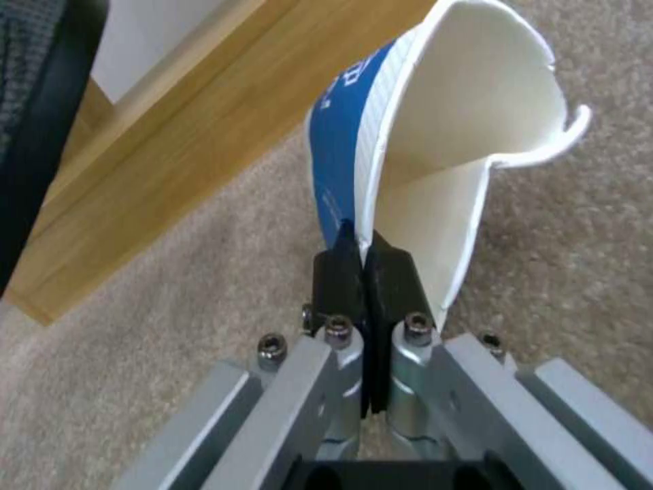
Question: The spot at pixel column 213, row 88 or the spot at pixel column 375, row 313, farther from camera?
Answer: spot at pixel column 213, row 88

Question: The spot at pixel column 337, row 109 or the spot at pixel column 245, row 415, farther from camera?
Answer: spot at pixel column 337, row 109

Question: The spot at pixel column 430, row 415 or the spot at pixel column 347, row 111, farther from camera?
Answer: spot at pixel column 347, row 111

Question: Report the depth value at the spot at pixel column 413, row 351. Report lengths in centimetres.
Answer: 9.0

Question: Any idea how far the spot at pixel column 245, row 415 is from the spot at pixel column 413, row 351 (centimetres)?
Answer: 4.5

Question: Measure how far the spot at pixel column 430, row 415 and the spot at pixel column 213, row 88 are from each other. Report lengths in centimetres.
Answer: 29.9

